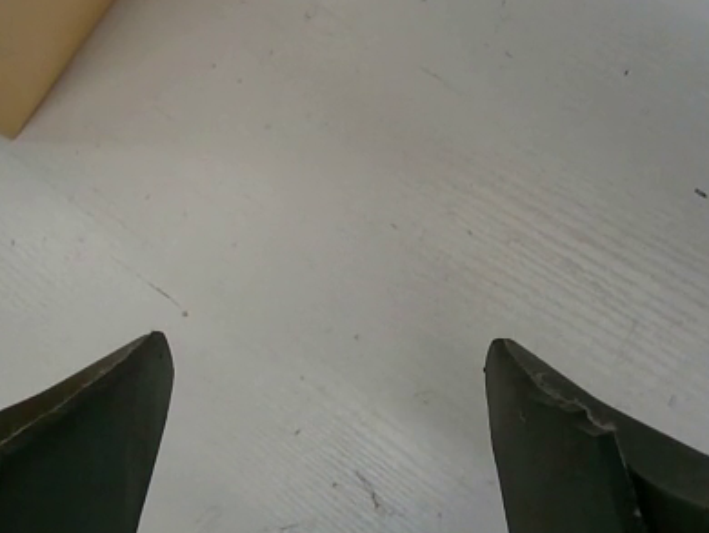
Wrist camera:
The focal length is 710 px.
Depth to point (x=544, y=79), please. Answer: Around 26.7 centimetres.
Which is closest to the camera between point (x=362, y=31) and point (x=629, y=519)? Answer: The closer one is point (x=629, y=519).
Give me the depth of point (x=222, y=302). Answer: The camera is 29.0 centimetres from point (x=222, y=302).
Find the distance between point (x=188, y=275) and the camera. Answer: Roughly 29.4 centimetres from the viewpoint.
What's the camera depth reading for point (x=404, y=20)? Answer: It's roughly 28.2 centimetres from the lens.
